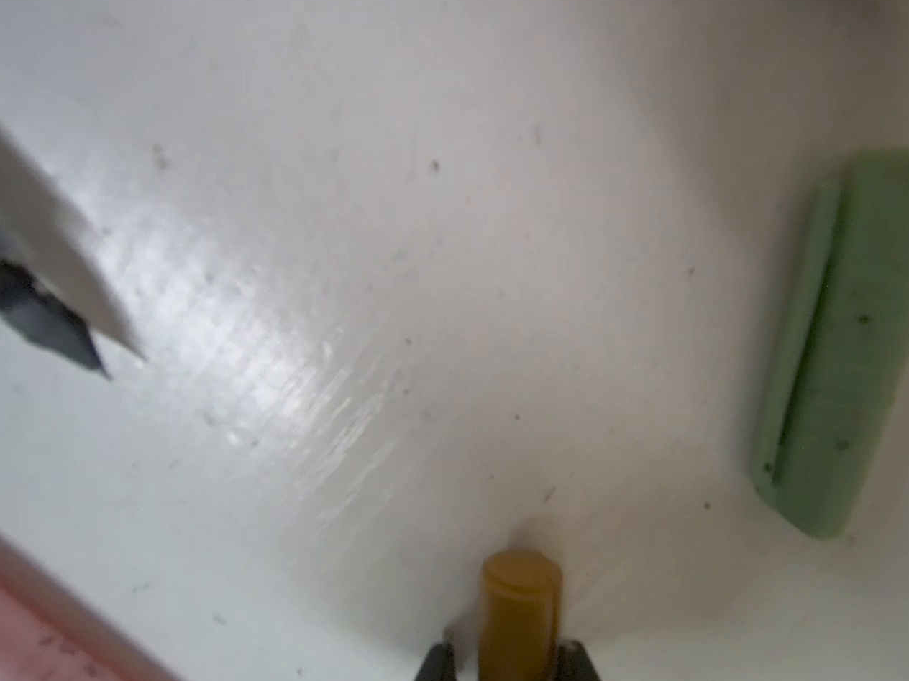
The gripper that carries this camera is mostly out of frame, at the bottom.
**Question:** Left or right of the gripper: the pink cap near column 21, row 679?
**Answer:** Should be left.

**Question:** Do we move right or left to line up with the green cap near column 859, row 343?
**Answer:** right

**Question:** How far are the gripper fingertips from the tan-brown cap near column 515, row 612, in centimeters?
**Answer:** roughly 2.1 cm

